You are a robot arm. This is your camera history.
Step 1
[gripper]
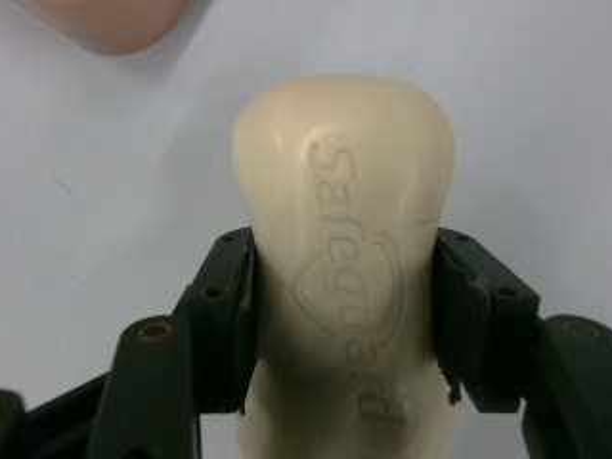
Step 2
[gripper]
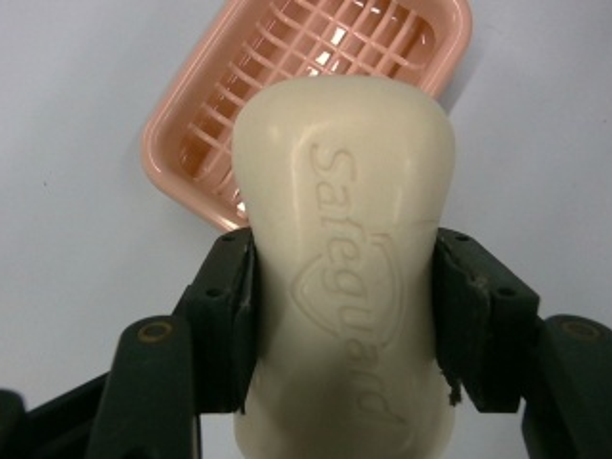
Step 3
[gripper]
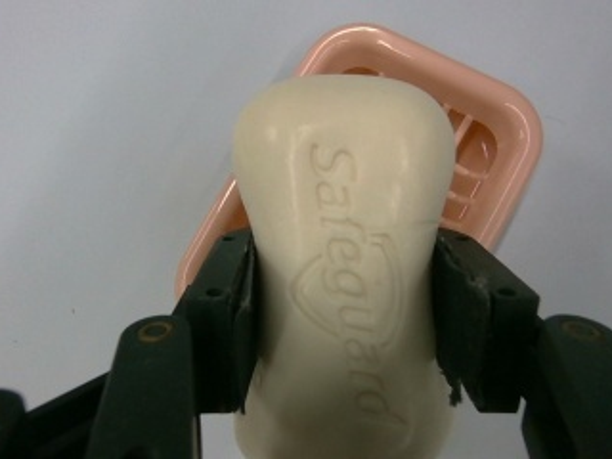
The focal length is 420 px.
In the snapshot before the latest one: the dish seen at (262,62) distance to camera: 0.177 m
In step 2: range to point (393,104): 0.076 m
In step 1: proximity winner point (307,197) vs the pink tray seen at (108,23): Point (307,197)
